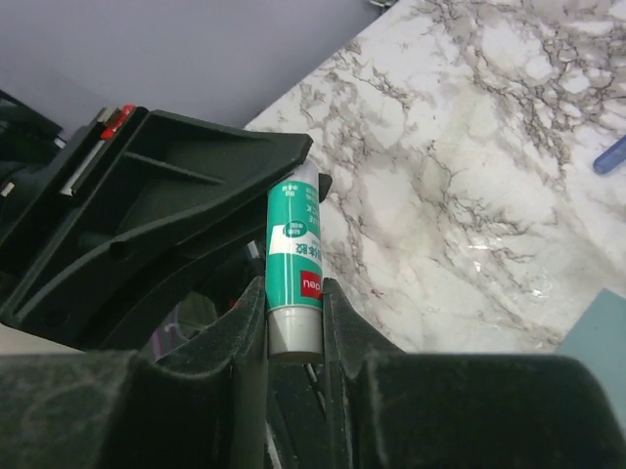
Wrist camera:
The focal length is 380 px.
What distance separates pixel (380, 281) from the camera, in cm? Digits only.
40.2
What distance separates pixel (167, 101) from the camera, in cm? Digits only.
58.8
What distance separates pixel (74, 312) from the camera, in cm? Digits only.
13.9
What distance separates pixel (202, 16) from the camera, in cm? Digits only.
52.0
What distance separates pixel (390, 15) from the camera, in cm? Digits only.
55.3
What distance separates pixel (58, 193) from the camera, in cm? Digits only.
15.2
